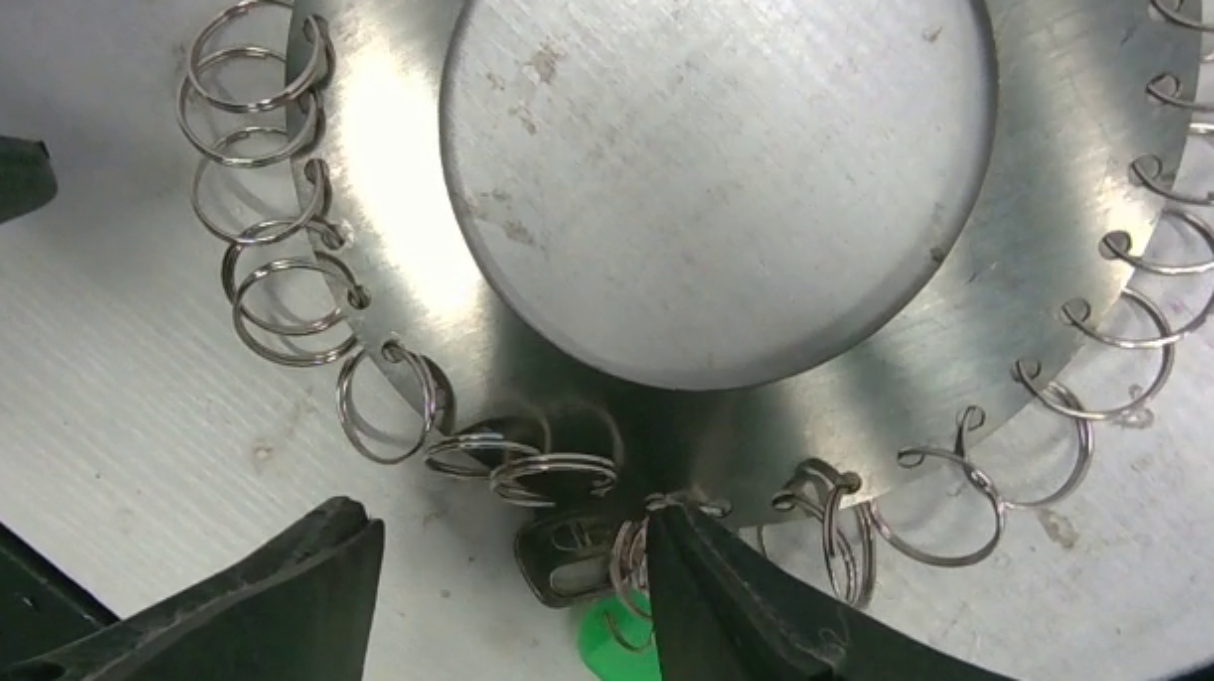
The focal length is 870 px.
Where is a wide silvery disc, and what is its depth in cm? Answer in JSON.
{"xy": [734, 187], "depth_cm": 14.3}
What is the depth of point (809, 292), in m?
0.15
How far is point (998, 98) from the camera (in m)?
0.13
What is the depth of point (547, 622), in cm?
17.9
